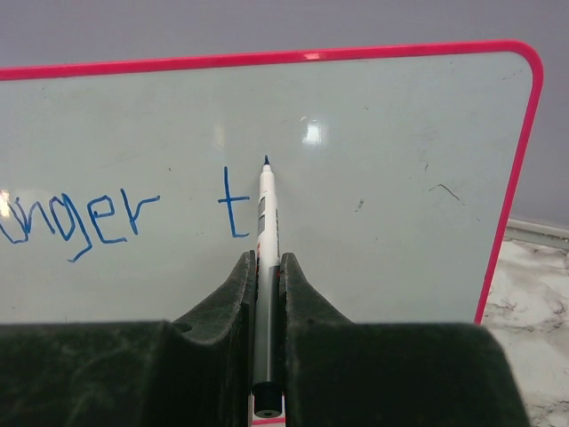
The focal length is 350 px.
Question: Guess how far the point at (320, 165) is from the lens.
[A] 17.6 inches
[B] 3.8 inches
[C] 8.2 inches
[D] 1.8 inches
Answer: C

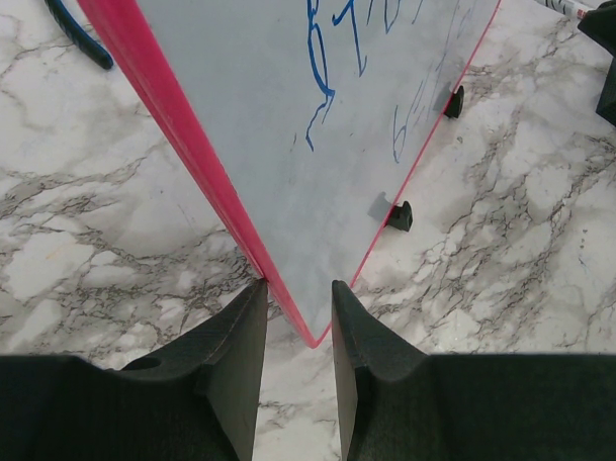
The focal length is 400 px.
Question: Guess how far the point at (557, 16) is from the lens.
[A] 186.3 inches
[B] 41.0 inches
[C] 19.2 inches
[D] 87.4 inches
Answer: C

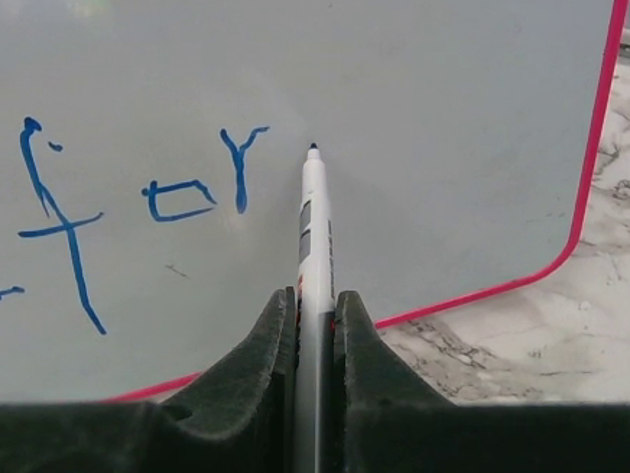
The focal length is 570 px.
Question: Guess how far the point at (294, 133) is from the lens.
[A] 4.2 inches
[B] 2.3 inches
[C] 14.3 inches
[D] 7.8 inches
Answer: D

